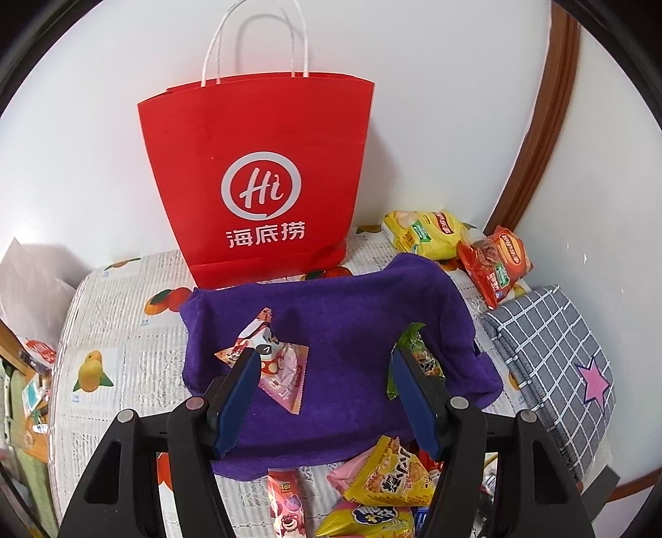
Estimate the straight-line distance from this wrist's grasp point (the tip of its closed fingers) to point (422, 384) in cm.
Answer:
5.8

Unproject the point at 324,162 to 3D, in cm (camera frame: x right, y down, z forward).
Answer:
(-0.2, -12.9, 24.0)

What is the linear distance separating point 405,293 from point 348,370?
0.139m

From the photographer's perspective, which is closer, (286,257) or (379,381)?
(379,381)

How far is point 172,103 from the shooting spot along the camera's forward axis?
145mm

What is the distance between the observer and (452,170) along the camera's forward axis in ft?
1.383

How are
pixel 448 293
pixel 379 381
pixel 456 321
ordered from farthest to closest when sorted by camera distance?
pixel 448 293 > pixel 456 321 > pixel 379 381

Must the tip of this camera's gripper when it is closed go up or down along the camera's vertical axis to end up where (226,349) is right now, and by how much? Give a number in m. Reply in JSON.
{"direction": "down", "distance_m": 0.022}

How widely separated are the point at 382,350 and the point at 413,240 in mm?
188

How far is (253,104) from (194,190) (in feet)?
0.343

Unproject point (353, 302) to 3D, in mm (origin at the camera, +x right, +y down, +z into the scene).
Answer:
(35, 20, 337)

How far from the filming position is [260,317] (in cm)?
25.1

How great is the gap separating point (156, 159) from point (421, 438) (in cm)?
28.3

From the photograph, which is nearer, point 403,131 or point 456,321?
point 456,321

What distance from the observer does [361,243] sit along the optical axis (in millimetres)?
440

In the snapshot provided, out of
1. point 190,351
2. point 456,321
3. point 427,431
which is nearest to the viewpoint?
point 427,431

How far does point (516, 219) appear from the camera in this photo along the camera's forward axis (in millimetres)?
503

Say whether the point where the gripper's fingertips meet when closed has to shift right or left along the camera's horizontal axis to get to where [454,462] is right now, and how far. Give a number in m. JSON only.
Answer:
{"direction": "right", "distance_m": 0.033}

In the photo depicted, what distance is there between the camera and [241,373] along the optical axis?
0.299 ft

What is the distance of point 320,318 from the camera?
1.049 ft

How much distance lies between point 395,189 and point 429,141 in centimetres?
11.3

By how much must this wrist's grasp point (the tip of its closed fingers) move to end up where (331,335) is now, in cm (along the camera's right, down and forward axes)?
(0.6, 2.3, 17.5)

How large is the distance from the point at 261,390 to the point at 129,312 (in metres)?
0.243

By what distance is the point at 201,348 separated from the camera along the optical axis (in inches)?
9.71

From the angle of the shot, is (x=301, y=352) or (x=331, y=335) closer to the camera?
(x=301, y=352)

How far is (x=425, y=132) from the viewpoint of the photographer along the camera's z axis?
347 mm

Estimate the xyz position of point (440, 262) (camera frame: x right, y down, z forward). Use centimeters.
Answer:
(20.6, -4.5, 42.4)
